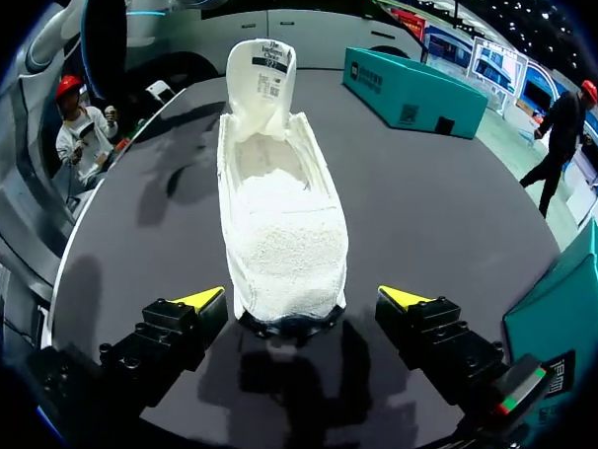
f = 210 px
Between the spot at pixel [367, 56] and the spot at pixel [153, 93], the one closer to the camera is the spot at pixel [367, 56].
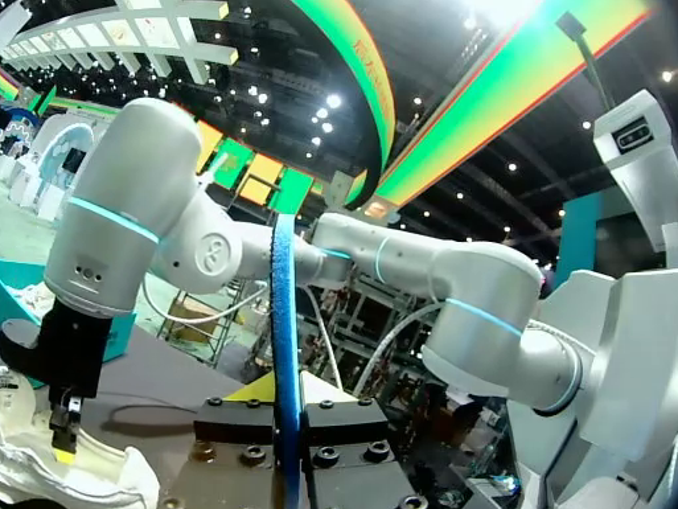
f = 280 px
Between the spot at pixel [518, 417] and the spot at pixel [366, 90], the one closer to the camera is the spot at pixel [518, 417].
